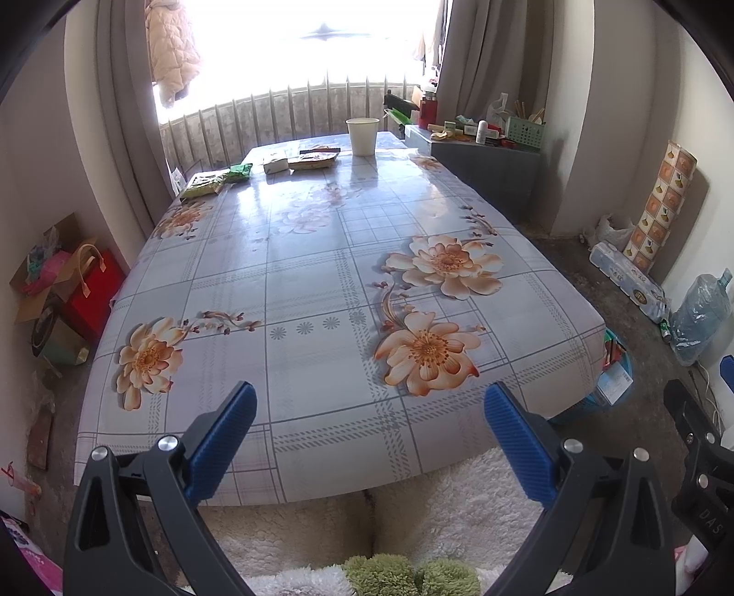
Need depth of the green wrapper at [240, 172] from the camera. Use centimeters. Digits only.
50.2
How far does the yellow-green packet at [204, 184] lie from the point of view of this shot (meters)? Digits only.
0.480
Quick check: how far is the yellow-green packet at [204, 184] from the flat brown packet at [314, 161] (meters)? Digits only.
0.241
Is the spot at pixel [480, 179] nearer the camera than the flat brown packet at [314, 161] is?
No
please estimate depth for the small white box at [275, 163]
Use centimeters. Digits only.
51.6
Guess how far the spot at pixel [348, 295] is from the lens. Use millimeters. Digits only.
277
